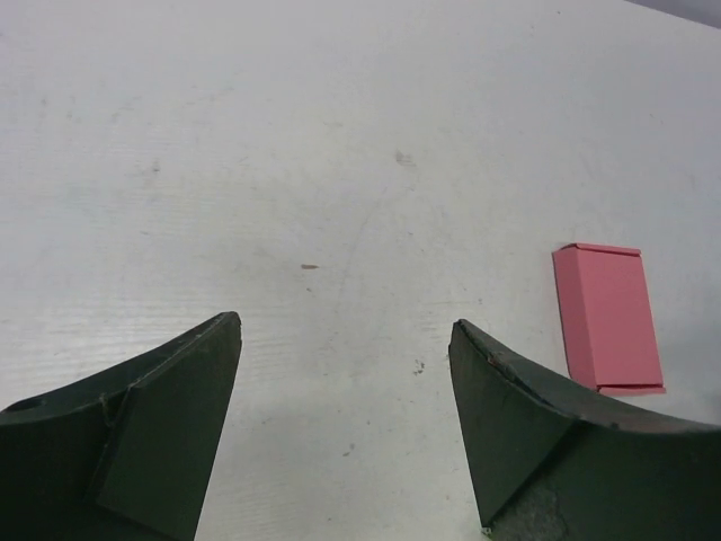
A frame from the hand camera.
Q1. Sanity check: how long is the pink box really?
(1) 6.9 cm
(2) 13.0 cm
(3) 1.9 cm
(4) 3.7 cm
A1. (2)

